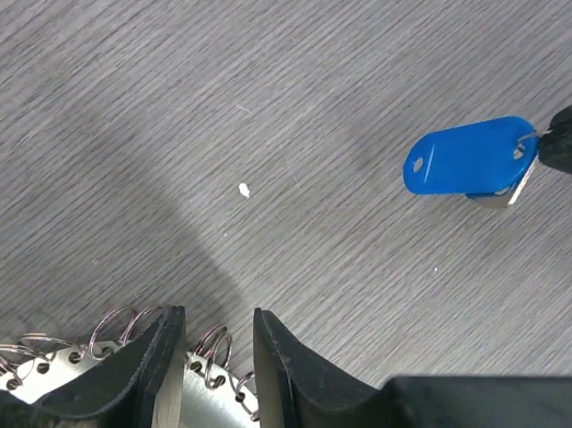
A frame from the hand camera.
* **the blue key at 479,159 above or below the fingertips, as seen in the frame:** Above.
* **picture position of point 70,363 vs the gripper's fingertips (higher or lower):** Lower.
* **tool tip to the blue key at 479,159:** 9 centimetres.
